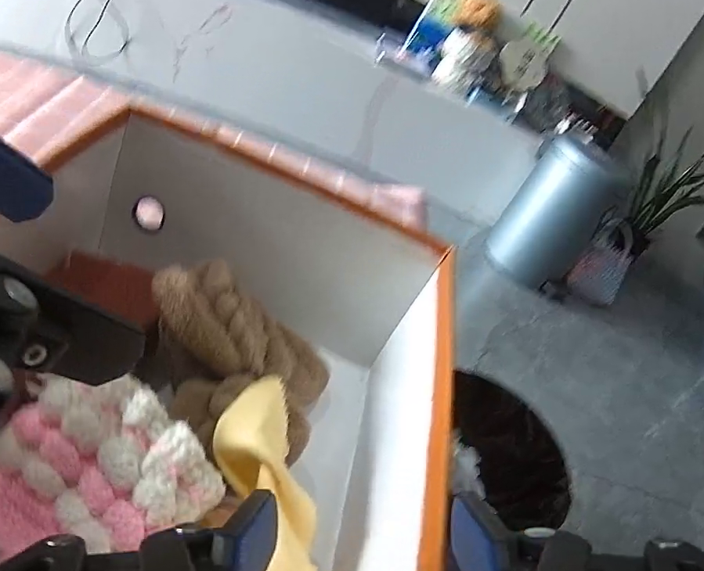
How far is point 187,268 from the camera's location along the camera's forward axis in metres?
0.381

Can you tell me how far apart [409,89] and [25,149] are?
4.040 feet

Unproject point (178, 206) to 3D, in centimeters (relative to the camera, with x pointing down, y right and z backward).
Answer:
(-5.1, -10.7, -35.4)

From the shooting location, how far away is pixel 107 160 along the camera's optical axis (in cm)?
32.5

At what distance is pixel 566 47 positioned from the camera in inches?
64.36

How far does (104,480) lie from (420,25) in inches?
66.68

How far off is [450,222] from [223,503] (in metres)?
1.511

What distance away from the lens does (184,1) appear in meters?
1.394

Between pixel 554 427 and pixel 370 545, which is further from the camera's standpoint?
pixel 554 427

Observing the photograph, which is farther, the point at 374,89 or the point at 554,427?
the point at 374,89

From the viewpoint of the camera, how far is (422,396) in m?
0.275

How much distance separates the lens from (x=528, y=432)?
743mm

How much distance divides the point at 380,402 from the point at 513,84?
1.502 metres

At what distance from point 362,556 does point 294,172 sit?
211 millimetres

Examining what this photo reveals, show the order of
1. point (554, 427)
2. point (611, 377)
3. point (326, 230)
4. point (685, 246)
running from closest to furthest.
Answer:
1. point (326, 230)
2. point (554, 427)
3. point (611, 377)
4. point (685, 246)

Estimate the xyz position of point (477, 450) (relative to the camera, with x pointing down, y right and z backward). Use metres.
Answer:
(0.227, 0.175, -0.783)

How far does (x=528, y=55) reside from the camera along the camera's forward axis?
1.606m

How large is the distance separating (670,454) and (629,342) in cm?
42.4

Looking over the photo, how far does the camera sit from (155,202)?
0.356m

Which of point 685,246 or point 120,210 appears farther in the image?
point 685,246

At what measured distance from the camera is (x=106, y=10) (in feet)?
4.591

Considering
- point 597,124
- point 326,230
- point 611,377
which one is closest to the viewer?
point 326,230

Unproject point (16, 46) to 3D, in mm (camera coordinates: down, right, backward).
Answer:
(-748, -993, -1447)
